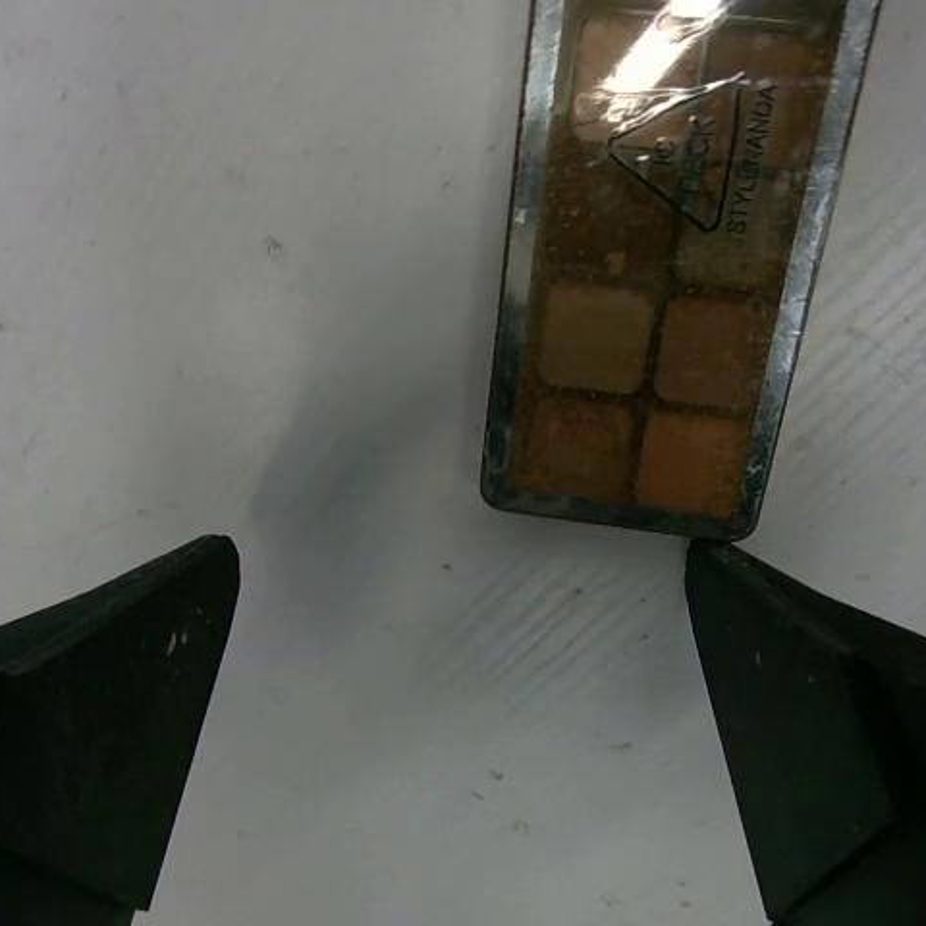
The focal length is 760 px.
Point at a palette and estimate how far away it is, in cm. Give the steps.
Location: (683, 136)
Opposite edges: (510, 237), (813, 271)
Apparent size = sqrt((813 - 510)**2 + (271 - 237)**2) = 305 px
True size ~ 5.1 cm
Distance = focal length * true size / apparent size = 760 * 5.1 / 305 = 12.7 cm
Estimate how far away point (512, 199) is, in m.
0.128
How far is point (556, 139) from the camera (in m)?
0.124
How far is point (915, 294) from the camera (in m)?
0.132
